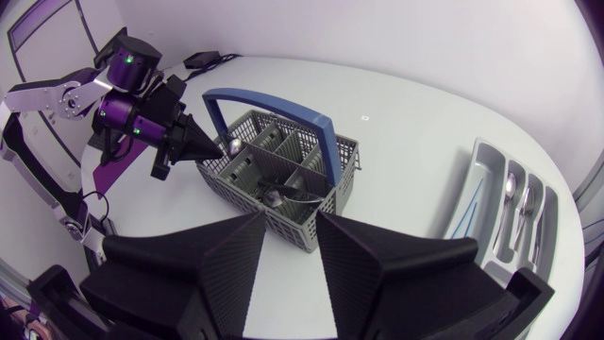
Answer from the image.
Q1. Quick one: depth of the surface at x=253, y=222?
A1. 83 millimetres or so.

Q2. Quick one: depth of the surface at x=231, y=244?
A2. 61 millimetres or so.

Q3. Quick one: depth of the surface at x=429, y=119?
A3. 462 millimetres or so.

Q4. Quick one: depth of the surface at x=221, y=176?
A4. 317 millimetres or so.

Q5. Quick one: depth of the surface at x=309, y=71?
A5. 729 millimetres or so.

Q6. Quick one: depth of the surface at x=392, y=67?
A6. 623 millimetres or so.

